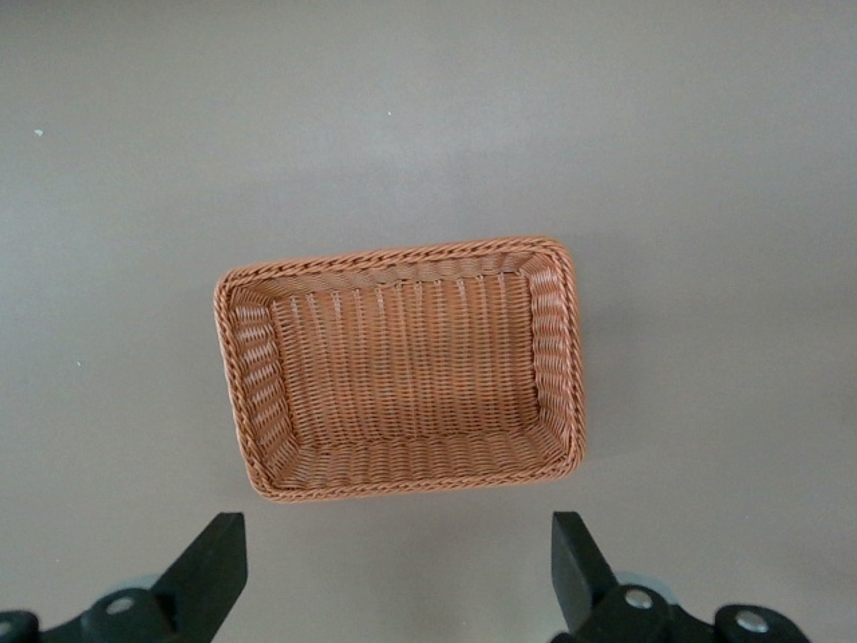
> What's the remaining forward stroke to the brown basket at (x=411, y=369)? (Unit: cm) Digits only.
39.6
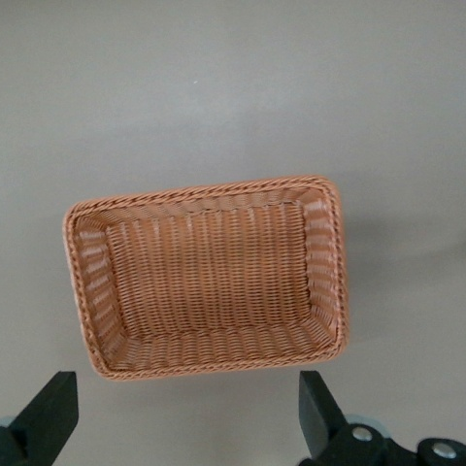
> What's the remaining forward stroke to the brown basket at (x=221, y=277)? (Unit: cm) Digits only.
36.7
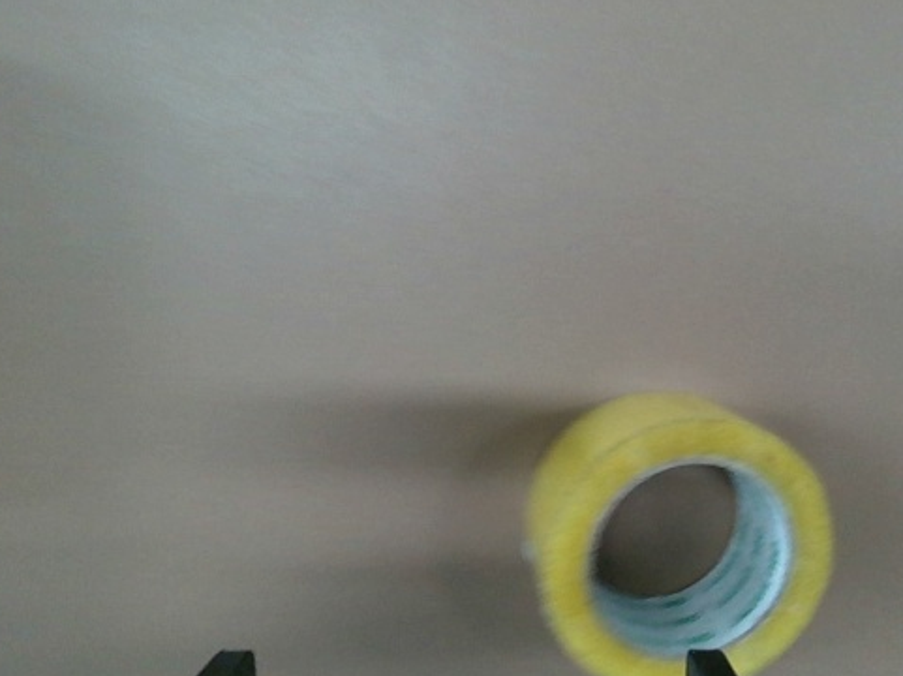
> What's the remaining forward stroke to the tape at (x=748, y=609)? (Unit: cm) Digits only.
11.3
